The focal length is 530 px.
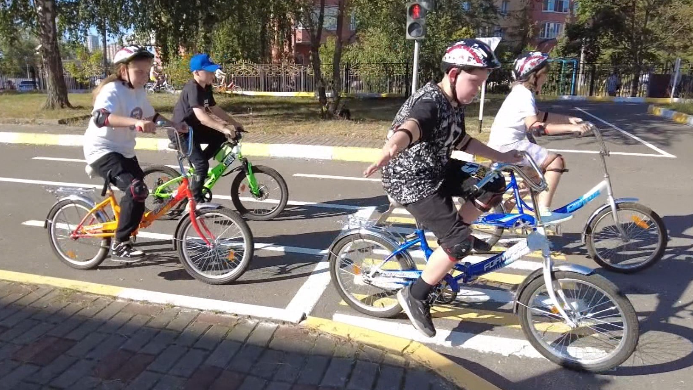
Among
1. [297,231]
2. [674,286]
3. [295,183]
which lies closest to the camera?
[674,286]

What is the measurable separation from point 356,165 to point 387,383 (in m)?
6.89

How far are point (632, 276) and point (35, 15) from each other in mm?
17464

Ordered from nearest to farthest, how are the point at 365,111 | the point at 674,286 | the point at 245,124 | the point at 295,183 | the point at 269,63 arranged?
the point at 674,286 → the point at 295,183 → the point at 245,124 → the point at 365,111 → the point at 269,63

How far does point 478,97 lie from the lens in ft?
67.9

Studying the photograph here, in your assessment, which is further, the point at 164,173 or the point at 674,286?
the point at 164,173

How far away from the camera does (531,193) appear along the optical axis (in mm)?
3408

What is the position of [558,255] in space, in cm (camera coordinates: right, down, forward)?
(199, 57, 512)

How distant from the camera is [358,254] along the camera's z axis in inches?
151

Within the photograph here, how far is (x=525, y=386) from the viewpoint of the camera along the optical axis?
3.10 m

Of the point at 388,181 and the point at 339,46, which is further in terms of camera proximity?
the point at 339,46

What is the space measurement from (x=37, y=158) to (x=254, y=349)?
882 centimetres

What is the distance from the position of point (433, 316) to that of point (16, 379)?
265 cm

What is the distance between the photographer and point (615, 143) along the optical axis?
1167 centimetres

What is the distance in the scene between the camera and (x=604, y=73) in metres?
28.2

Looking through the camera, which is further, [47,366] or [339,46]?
[339,46]

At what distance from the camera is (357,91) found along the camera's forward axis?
1056 inches

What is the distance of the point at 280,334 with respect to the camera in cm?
343

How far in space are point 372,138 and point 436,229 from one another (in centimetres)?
880

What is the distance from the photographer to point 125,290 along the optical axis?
4017mm

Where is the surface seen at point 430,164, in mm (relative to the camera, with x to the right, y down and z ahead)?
(514, -188, 3290)

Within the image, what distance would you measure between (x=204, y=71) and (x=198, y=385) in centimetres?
359

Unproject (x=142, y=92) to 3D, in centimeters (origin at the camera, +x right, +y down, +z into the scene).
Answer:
(-172, -86, 441)
